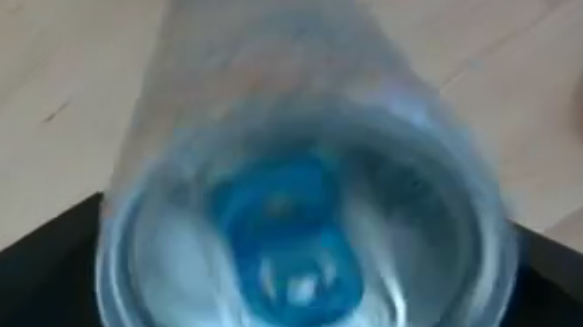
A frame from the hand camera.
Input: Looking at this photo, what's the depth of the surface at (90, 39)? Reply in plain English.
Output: The depth is 7.5 inches.
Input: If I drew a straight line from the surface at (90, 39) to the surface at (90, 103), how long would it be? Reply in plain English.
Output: I'd say 0.9 inches.
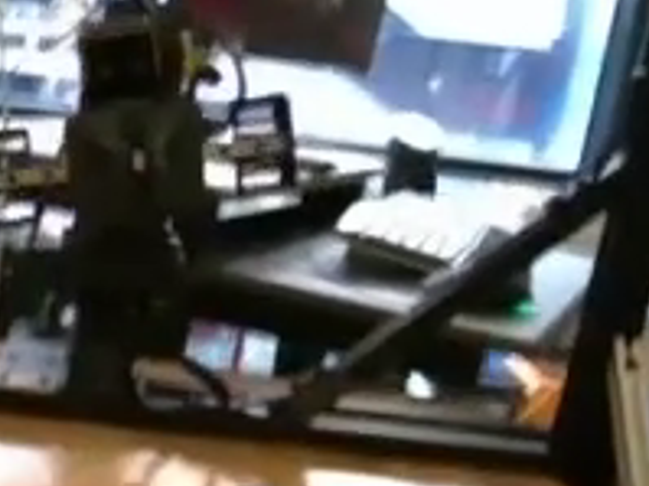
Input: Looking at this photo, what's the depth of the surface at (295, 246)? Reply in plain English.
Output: The depth is 49.1 inches.
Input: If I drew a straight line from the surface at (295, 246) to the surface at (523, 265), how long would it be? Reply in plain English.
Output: I'd say 19.1 inches.
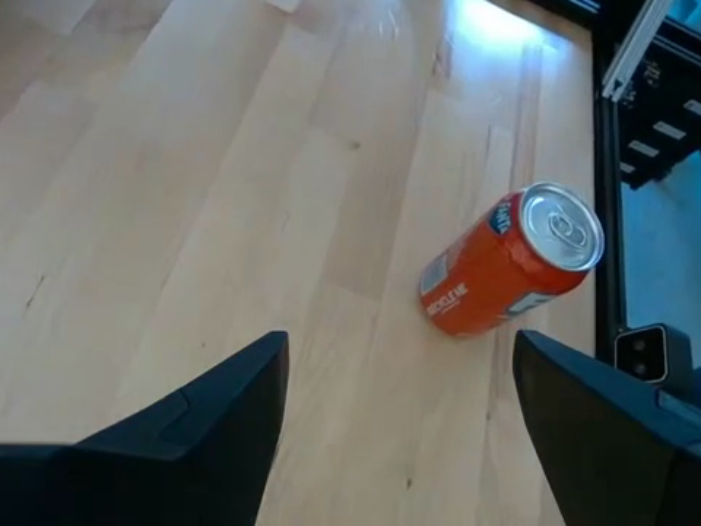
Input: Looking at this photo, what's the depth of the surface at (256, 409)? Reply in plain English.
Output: The depth is 3.2 inches.
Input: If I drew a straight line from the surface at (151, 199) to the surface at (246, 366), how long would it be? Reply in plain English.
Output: I'd say 10.7 inches.
